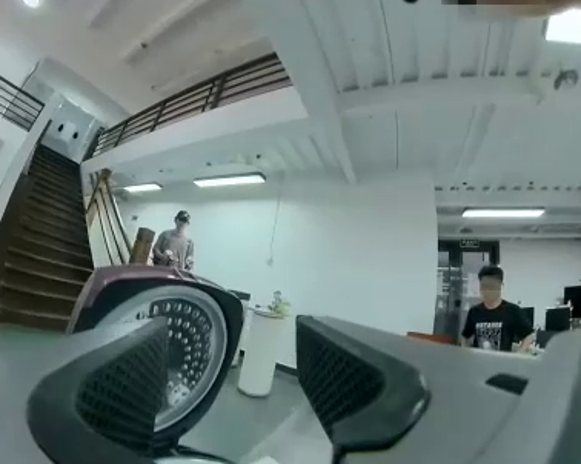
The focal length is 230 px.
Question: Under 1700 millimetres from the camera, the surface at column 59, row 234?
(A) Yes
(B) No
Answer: (B) No

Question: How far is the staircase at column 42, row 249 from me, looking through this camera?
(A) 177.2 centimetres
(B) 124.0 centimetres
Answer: (A) 177.2 centimetres

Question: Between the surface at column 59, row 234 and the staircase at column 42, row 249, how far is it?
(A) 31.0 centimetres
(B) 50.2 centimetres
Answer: (B) 50.2 centimetres

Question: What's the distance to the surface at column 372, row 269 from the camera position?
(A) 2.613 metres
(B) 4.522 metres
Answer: (A) 2.613 metres

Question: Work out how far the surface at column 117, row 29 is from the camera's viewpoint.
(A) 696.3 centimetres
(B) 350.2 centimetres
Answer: (B) 350.2 centimetres

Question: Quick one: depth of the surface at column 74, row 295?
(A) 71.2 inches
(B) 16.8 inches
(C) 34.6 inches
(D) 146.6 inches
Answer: (A) 71.2 inches

